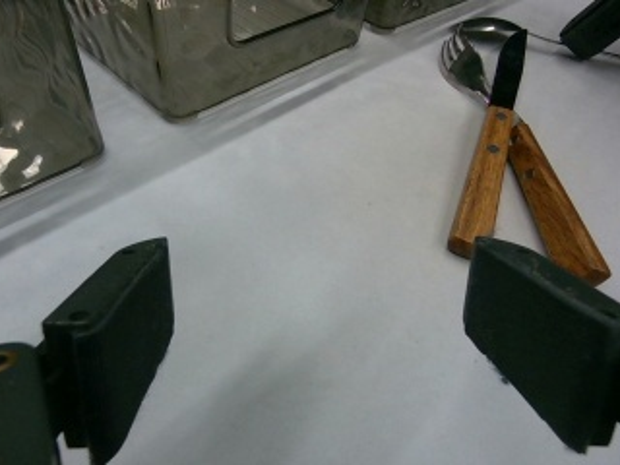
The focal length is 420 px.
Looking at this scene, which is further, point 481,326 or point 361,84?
point 361,84

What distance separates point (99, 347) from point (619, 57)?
40.1cm

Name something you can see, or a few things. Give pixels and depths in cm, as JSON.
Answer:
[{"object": "wooden handle", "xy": [481, 183], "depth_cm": 19.2}]

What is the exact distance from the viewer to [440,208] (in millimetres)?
196

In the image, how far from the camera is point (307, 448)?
12.4cm

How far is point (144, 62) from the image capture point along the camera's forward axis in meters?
0.194

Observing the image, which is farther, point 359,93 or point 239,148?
point 359,93

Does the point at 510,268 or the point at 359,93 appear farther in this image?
the point at 359,93

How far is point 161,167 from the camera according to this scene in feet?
0.619

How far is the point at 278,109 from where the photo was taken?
0.227 m

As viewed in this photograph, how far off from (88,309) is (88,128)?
0.135 m

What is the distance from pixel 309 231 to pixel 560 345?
11.4 cm

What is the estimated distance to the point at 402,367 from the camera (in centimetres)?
14.5

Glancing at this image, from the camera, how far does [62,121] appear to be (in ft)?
0.527

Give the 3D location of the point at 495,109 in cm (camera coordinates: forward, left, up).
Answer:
(22.5, -9.7, 6.5)

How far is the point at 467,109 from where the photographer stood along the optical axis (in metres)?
0.253

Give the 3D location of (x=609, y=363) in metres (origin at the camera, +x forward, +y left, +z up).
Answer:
(0.066, -0.045, -0.020)

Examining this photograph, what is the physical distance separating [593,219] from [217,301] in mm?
178
